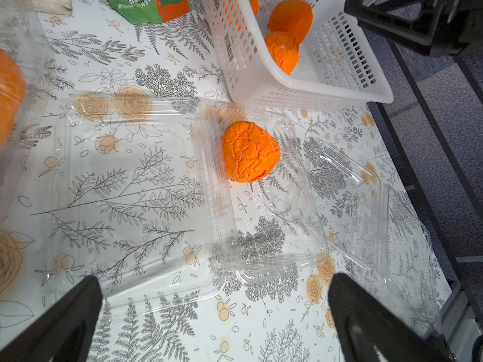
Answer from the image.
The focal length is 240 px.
the container at (142, 212) L/R of the fingertips:
left
lateral correction for the orange at (252, 152):
right
forward reach from the gripper tips to the container at (142, 212):
11 cm
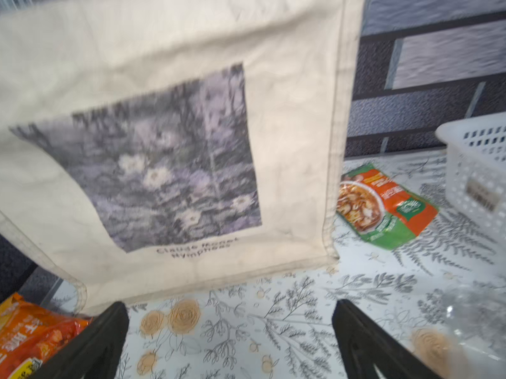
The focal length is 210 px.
the white basket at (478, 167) L/R of the fingertips:
right
forward reach from the gripper tips to the white basket:
16 cm
